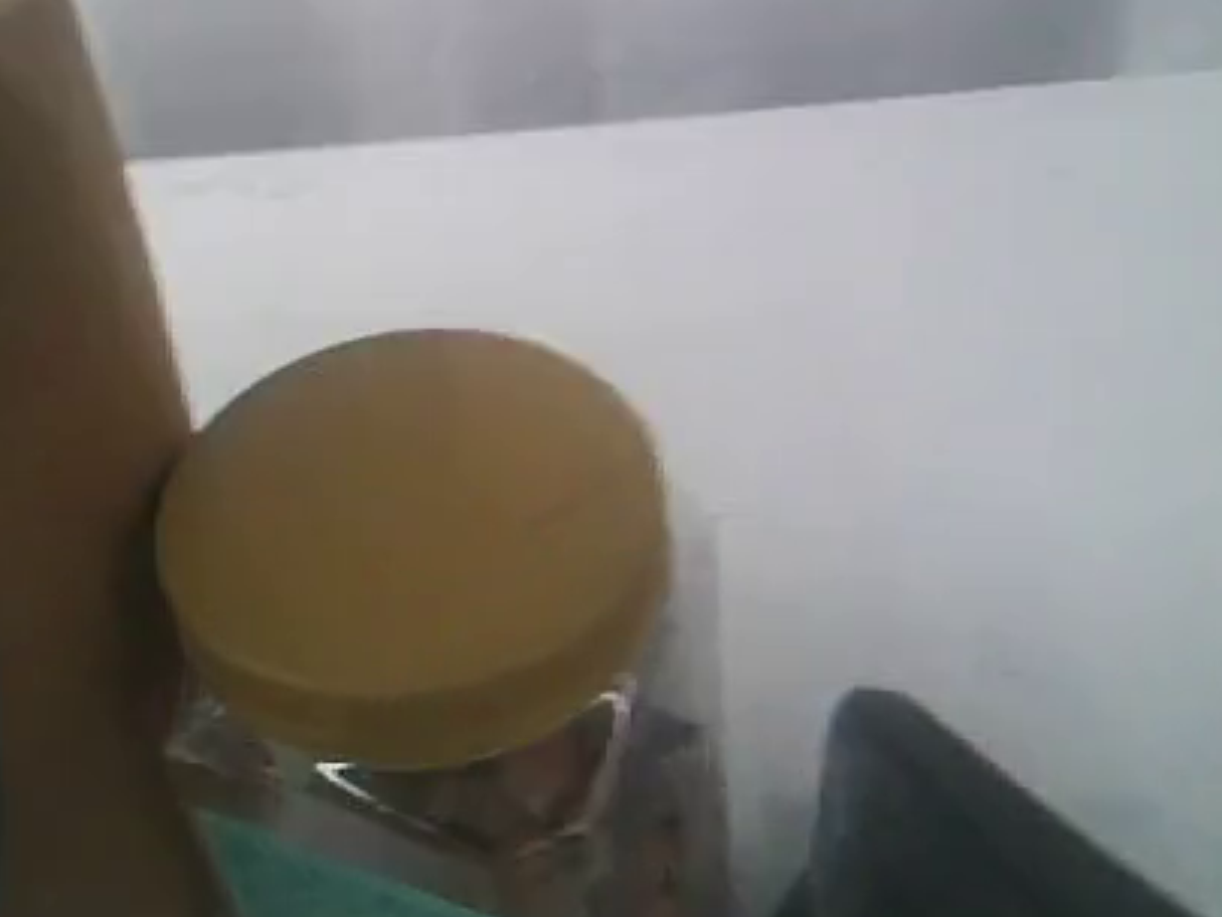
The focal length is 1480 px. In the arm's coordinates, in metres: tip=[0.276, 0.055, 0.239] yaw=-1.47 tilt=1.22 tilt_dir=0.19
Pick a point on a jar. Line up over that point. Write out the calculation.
Jar: pixel (423, 541)
Where the gripper would land: below the picture
Error right in the picture ≈ -0.016 m
Error up in the picture ≈ 0.115 m
Picture right, in the arm's axes = (cos(yaw), sin(yaw)) = (cos(-1.47), sin(-1.47)) = (0.101, -0.995)
Picture up, in the arm's axes = (-sin(yaw), cos(yaw)) = (0.995, 0.101)
Move = error right × picture right + error up × picture up = -0.016 × (0.101, -0.995) + 0.115 × (0.995, 0.101) = (0.113, 0.028) m
Target = tip + move = (0.276, 0.055) + (0.113, 0.028) = (0.389, 0.083) m
Length of the move = √(0.113² + 0.028²) = 0.116 m
Already lined up (within 0.02 m)? 0.116 ≥ 0.02, so no
